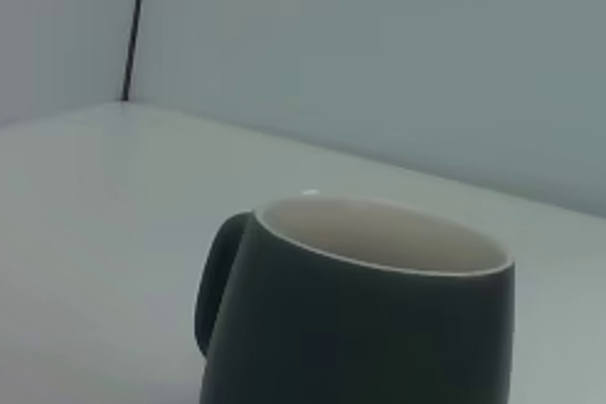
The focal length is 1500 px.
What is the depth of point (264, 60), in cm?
95.6
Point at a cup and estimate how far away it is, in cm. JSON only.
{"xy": [353, 319], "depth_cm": 42.3}
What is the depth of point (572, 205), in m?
0.89
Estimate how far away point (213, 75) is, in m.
0.97
